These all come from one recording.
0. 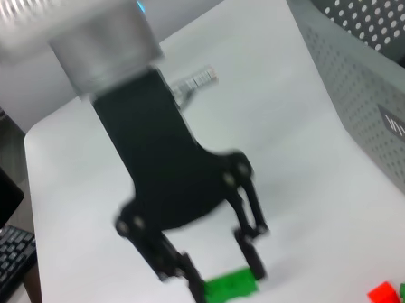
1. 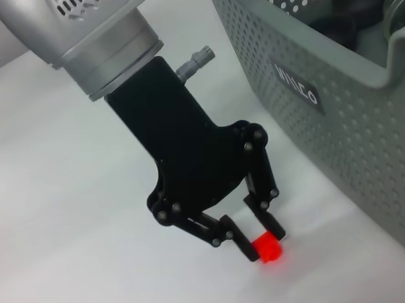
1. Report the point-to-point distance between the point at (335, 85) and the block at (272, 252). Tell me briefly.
My estimate is 13.8 cm.
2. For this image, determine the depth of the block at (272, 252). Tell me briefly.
I'd say 36.0 cm.
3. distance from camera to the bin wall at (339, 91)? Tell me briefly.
Close to 26.5 cm.
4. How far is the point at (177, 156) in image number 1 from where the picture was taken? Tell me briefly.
29.8 cm or so.
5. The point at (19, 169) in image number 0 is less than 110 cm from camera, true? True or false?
False
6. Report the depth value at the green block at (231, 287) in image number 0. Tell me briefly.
Looks like 38.0 cm.
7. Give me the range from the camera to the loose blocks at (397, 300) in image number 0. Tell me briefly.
It's about 35.0 cm away.
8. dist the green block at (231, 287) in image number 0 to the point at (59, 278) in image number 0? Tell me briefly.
They're about 20.9 cm apart.
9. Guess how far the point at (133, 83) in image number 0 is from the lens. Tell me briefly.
30.5 cm.
